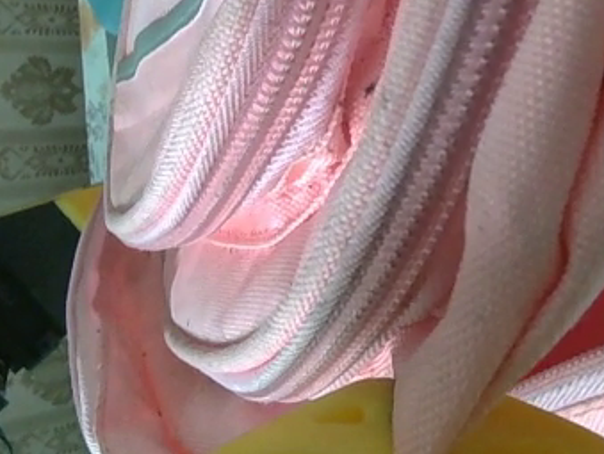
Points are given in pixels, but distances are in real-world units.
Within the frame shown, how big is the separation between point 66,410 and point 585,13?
77.3 centimetres

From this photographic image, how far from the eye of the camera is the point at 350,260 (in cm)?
9.3

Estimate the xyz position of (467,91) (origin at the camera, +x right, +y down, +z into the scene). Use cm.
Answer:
(2.0, -1.6, 8.0)

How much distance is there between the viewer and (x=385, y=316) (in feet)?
0.325

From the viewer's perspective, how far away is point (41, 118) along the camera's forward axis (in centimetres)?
72.0

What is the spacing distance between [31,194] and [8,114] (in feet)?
0.266

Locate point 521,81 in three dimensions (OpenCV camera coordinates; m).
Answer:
(0.023, -0.015, 0.071)

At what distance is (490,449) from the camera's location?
72mm

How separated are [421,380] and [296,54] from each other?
0.063 m

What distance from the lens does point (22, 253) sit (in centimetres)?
31.2

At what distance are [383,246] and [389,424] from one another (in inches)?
0.92

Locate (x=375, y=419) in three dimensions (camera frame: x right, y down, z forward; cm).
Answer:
(0.8, 2.1, 8.0)

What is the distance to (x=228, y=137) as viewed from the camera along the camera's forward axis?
0.127m

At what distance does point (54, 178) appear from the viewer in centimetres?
73.4

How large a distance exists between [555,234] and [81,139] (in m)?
0.721

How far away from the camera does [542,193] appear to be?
2.77 inches

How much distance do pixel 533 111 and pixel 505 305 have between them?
0.021 metres

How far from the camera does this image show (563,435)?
72mm
